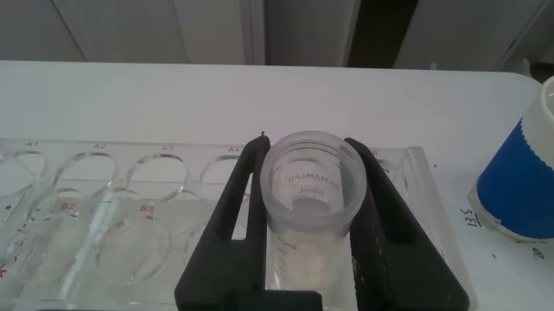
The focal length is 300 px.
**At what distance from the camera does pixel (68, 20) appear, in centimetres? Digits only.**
102

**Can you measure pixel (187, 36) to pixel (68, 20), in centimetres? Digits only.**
44

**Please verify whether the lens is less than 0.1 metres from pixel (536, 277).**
No

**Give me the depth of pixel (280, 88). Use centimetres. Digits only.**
28

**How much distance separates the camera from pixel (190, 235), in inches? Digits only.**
7

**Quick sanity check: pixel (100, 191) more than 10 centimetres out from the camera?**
Yes

